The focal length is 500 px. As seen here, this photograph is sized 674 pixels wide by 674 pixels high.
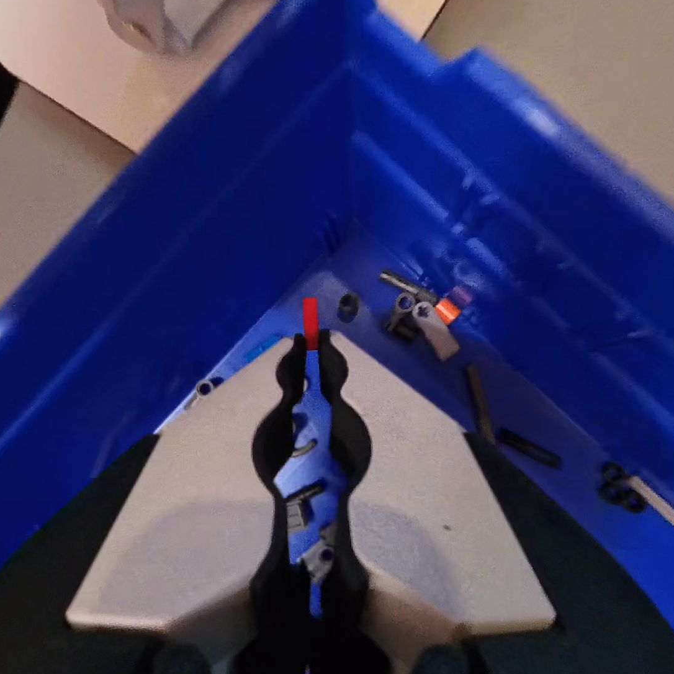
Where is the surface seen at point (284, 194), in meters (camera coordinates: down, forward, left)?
(-0.040, 0.149, 0.016)

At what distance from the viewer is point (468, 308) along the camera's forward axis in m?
0.184

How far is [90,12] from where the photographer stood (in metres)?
0.216

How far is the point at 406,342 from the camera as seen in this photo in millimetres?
193

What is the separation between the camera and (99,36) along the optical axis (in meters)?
0.215

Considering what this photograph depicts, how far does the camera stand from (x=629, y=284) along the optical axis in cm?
11.3

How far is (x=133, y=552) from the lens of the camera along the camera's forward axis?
0.068m

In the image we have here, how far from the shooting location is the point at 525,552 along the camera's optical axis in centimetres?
7.0

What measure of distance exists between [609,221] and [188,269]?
10.0 cm

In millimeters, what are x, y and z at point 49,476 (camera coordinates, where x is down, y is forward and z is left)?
(46, 155, 94)

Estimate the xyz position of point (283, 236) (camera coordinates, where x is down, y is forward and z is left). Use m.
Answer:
(-0.031, 0.167, 0.018)

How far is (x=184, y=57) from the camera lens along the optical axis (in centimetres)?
21.3

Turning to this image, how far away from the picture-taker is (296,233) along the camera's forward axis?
173 millimetres
